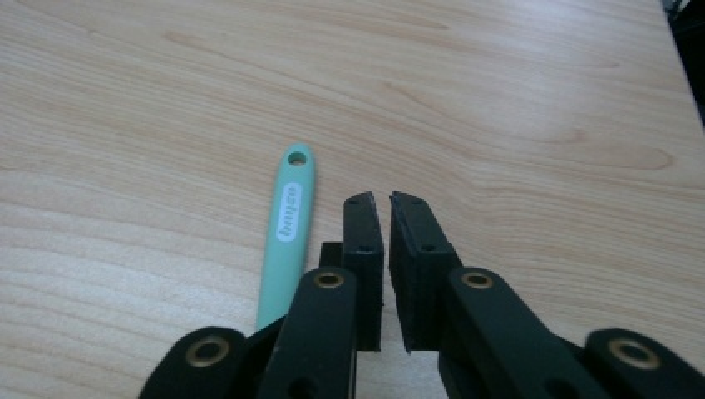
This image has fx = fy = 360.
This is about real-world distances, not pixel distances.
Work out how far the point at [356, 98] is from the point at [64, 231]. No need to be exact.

13 cm

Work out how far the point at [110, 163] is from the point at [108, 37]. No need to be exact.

8 cm

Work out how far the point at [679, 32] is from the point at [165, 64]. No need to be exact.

32 cm

